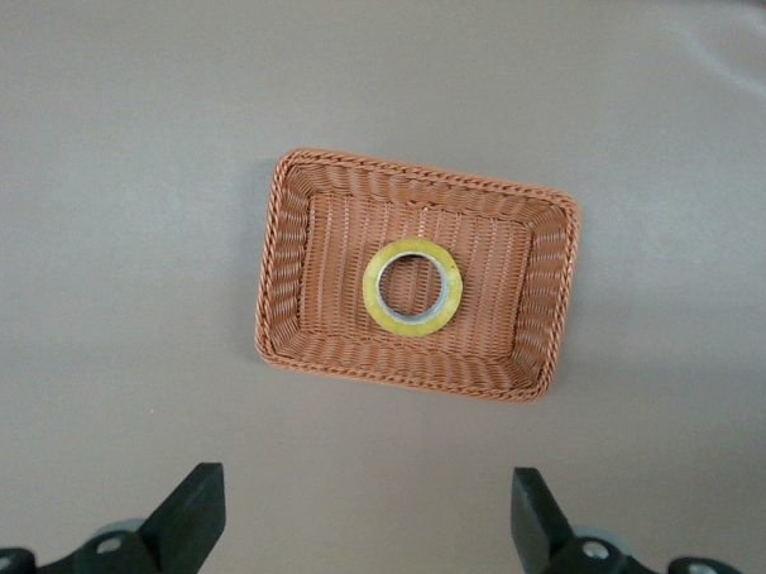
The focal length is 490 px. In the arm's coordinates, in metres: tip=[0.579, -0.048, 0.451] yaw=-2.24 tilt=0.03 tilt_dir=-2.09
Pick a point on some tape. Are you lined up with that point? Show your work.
Tape: pixel (425, 323)
Going straight down, the gripper lands at: (379, 329)
Gap right in the picture: about 0.053 m
Gap up in the picture: about 0.012 m
Picture right, in the arm's axes = (cos(yaw), sin(yaw)) = (cos(-2.24), sin(-2.24)) = (-0.620, -0.784)
Picture up, in the arm's axes = (-sin(yaw), cos(yaw)) = (0.784, -0.620)
Move = gap right * picture right + gap up * picture up = 0.053 * (-0.620, -0.784) + 0.012 * (0.784, -0.620) = (-0.023, -0.049) m
Goal = tip + move = (0.579, -0.048) + (-0.023, -0.049) = (0.556, -0.097) m
Length of the move = sqrt((-0.023)^2 + (-0.049)^2) = 0.054 m
Lined up (within 0.02 m)? 0.054 >= 0.02, so no
